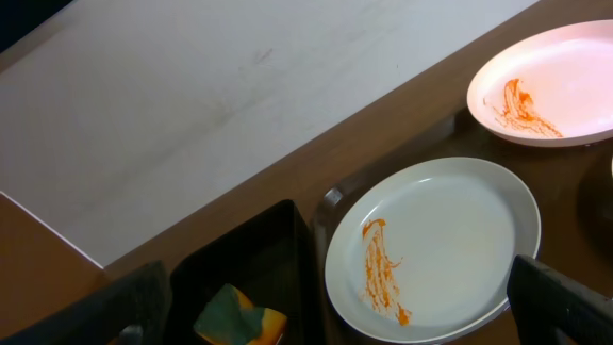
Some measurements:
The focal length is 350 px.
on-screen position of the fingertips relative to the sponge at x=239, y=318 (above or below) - above
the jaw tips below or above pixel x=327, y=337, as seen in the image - above
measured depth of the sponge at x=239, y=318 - 32 cm
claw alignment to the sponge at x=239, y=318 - 9 cm left / 21 cm down
